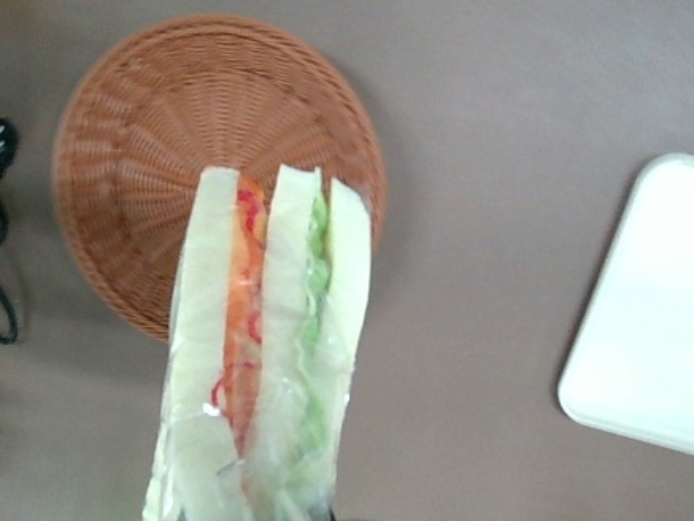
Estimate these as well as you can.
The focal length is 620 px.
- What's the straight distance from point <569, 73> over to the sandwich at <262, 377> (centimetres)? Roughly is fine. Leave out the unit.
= 50
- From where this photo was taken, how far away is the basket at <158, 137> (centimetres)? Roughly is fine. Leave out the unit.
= 57
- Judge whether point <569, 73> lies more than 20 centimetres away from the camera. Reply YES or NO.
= YES
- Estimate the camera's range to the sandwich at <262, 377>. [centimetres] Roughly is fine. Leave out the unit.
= 13
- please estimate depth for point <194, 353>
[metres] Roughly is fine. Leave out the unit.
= 0.13
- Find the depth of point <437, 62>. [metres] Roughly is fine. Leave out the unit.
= 0.55
